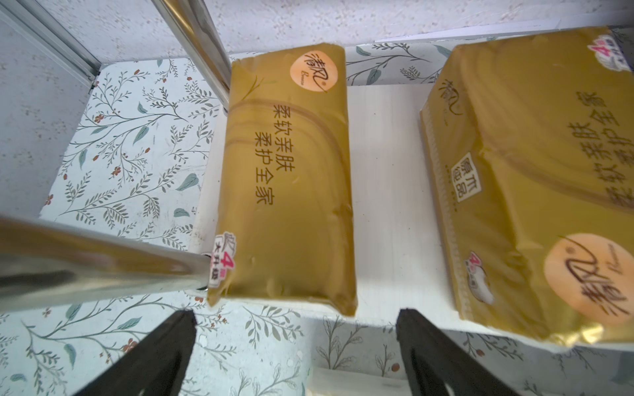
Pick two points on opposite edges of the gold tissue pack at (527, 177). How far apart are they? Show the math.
Real size ≈ 14.9 cm
Edge pixels: (527, 36), (527, 336)
Apparent size = 336 - 36 = 300 px
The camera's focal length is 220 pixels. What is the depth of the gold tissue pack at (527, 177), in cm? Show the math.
Depth = focal length × real size / apparent size = 220 × 14.9 / 300 = 10.9 cm
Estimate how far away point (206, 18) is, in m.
0.173
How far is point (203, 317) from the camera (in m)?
0.238
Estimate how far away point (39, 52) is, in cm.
35.5
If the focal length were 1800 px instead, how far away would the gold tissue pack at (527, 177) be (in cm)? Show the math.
Depth = focal length × real size / apparent size = 1800 × 14.9 / 300 = 89.4 cm
